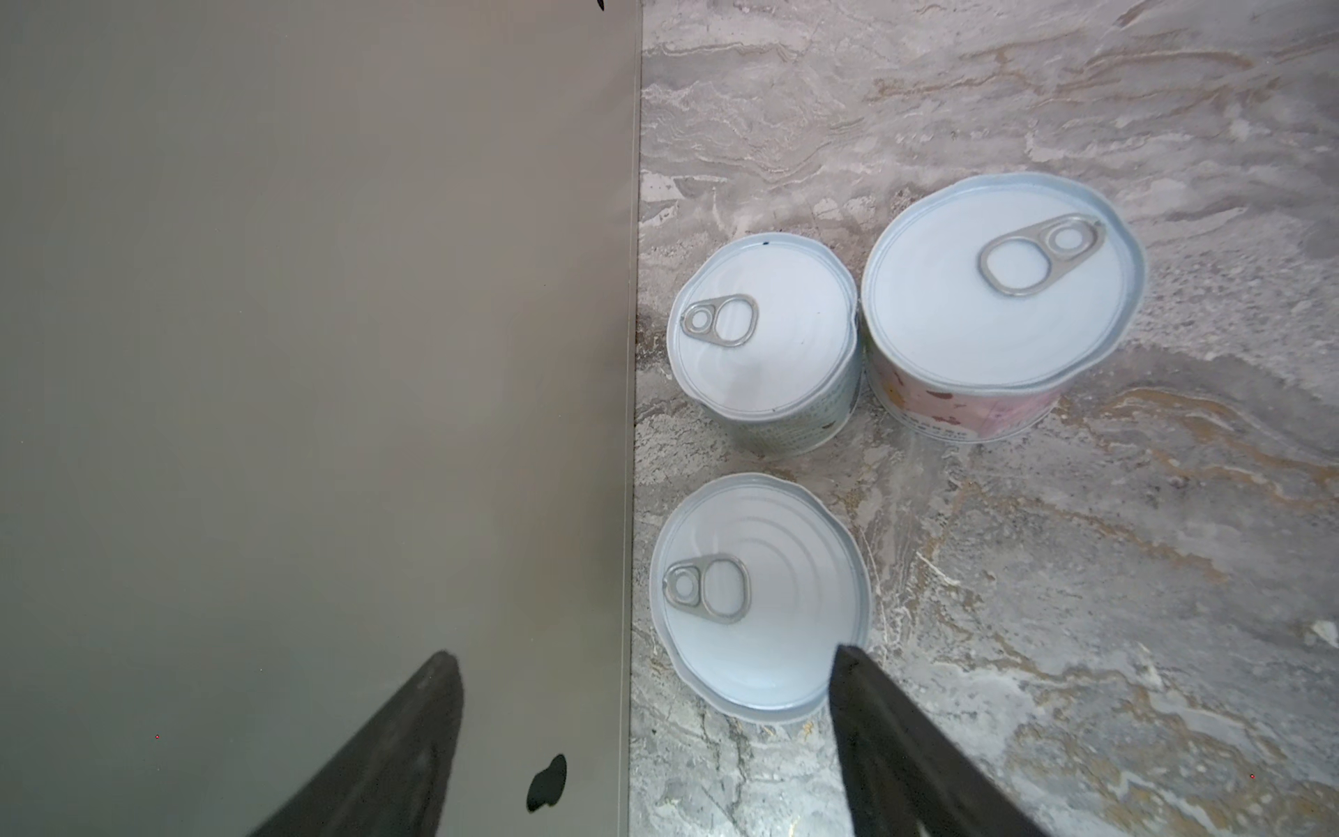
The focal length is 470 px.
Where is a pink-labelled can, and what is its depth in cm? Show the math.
Position in the image: (1006, 271)
Edges: (905, 210), (1070, 381)
Apparent span = √((1070 - 905)² + (381 - 210)²) = 238 px
Physical span ≈ 7.4 cm
Depth = focal length · physical span / apparent span = 470 · 7.4 / 238 = 14.6 cm
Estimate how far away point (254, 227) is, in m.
0.103
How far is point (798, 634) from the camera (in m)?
0.151
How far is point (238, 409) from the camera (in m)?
0.097
